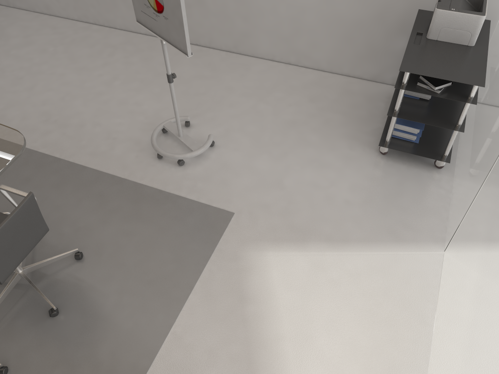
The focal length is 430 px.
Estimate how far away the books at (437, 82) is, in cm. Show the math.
Edge pixels: (419, 78), (451, 84)
Physical span: about 24.0 cm
Span in pixels = sqrt((451 - 419)^2 + (84 - 78)^2) = 33 px
Depth = focal length * physical span / span in pixels = 430 * 24.0 / 33 = 312.7 cm
